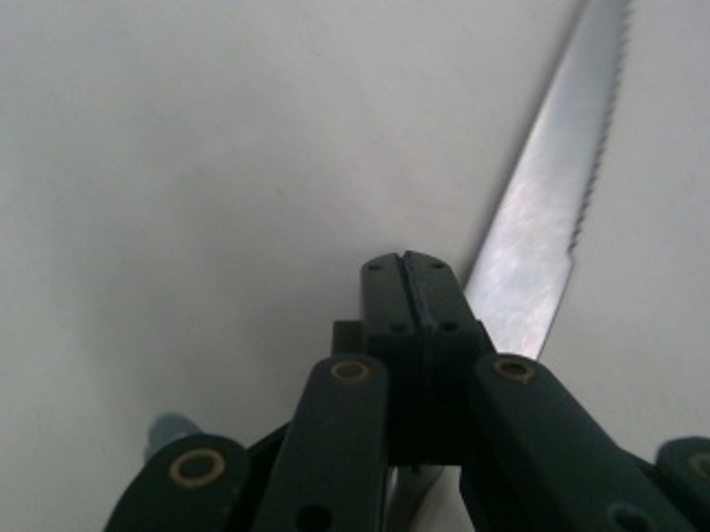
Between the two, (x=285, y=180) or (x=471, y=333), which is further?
(x=285, y=180)

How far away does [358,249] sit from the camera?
0.367 ft

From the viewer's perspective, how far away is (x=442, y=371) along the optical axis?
0.250 feet

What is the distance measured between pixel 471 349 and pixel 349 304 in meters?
0.041

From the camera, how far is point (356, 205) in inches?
4.40

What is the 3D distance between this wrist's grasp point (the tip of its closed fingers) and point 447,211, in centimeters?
2.2

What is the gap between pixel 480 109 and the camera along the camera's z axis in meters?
0.109

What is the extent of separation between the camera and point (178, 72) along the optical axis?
11.6cm

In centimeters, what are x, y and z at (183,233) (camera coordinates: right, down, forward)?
(-4.1, -0.8, 11.6)

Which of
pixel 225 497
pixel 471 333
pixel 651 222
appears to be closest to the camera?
pixel 225 497

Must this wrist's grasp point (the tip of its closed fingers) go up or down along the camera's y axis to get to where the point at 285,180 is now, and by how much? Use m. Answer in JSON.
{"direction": "up", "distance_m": 0.026}

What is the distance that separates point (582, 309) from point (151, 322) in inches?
3.95

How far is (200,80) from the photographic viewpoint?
115mm

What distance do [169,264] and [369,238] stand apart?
0.160 feet

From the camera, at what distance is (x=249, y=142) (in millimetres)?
114

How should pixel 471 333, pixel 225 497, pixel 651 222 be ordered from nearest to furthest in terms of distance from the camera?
pixel 225 497, pixel 471 333, pixel 651 222

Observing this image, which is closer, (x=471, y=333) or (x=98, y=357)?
(x=471, y=333)

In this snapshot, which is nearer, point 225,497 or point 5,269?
point 225,497

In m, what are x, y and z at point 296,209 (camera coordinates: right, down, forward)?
(-0.014, -0.013, 0.113)

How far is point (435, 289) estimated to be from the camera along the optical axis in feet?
0.276

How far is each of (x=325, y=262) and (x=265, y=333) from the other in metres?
0.022

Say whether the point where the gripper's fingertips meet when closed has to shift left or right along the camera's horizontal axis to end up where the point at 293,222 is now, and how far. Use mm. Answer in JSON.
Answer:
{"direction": "left", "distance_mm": 23}

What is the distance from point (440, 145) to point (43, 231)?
0.099 m

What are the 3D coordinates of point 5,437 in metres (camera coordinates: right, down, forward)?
(-0.088, 0.043, 0.121)

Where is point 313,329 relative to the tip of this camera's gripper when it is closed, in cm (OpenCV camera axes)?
(-1.9, 0.8, 0.1)

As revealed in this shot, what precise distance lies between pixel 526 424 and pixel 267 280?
0.232 ft

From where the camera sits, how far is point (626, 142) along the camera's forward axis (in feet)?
0.346
